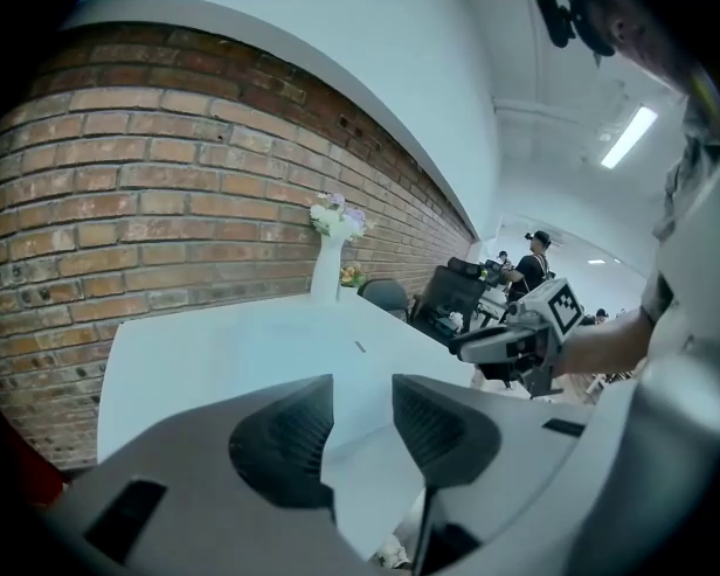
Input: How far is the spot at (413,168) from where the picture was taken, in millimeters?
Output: Approximately 830 millimeters
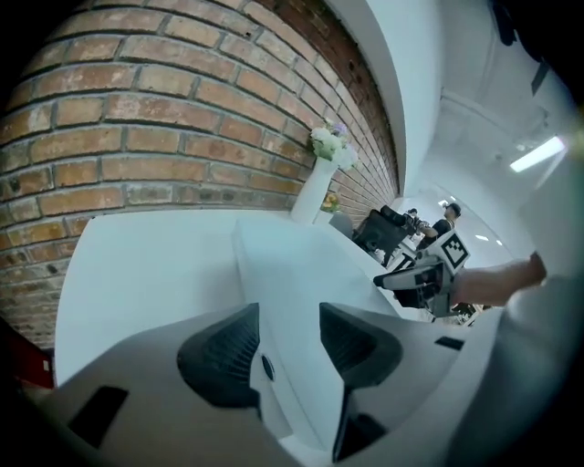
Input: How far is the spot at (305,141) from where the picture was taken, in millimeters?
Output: Approximately 409 millimeters
